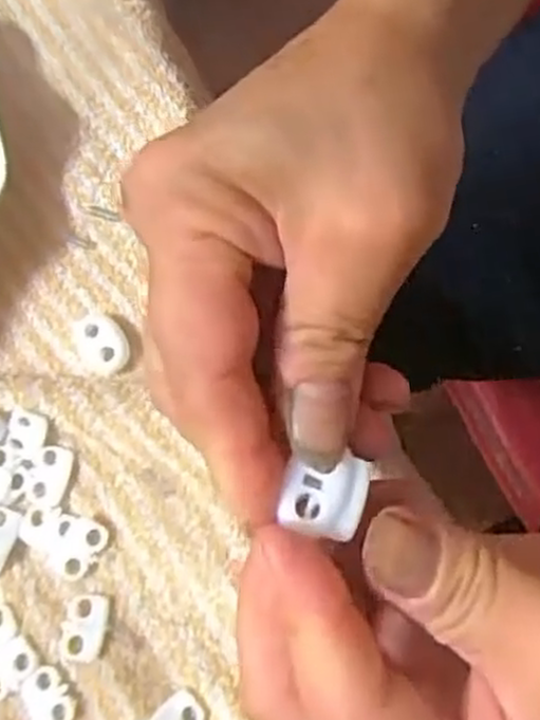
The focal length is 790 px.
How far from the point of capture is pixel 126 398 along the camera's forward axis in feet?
0.92

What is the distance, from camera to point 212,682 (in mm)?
271

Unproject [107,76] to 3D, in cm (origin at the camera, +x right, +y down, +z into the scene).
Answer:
(-6.6, -11.4, 30.9)

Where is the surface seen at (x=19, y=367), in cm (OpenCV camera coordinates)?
(-8.8, 0.0, 29.6)

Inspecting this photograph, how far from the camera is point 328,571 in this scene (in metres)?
0.17

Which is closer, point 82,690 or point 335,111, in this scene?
point 335,111

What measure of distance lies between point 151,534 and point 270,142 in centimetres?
16.2

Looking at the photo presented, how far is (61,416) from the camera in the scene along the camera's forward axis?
279 millimetres

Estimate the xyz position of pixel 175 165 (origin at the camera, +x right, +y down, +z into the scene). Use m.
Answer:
(-0.019, -0.041, 0.160)

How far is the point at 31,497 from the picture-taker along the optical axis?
11.24 inches

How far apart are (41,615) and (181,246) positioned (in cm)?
16.4

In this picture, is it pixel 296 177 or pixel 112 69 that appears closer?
pixel 296 177

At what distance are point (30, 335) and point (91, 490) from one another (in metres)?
0.06

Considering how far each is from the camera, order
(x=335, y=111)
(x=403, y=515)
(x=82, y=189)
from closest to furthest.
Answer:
(x=335, y=111) → (x=403, y=515) → (x=82, y=189)

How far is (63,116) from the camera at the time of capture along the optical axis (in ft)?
1.01

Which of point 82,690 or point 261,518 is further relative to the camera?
point 82,690

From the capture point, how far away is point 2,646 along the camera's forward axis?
27.9 cm

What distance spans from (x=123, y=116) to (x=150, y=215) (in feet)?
0.52

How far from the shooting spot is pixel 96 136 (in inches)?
12.01

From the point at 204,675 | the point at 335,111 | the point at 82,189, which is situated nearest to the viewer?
the point at 335,111

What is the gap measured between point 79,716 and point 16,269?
14.8cm

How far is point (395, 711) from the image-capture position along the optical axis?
0.557 ft

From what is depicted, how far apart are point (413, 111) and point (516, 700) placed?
0.12 metres
